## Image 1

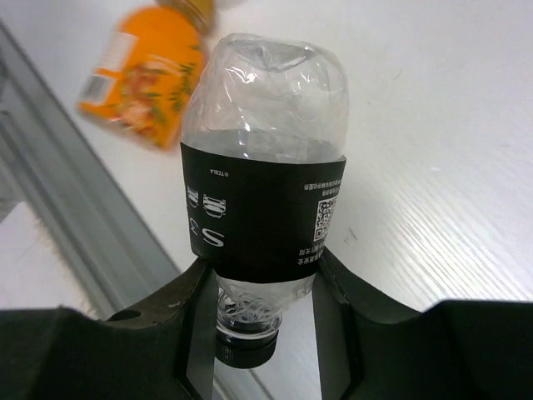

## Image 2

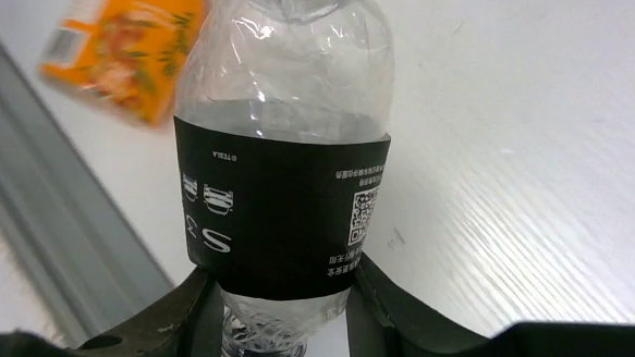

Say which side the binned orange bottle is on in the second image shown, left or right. left
